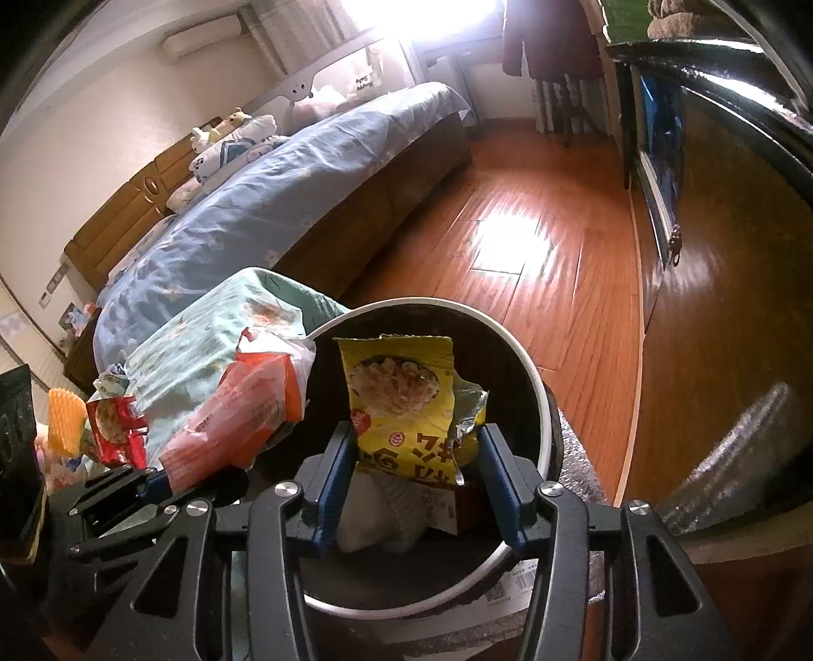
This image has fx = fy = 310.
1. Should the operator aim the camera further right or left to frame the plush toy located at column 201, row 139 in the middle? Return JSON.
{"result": "left"}
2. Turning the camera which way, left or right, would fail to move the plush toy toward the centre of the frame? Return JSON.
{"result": "right"}
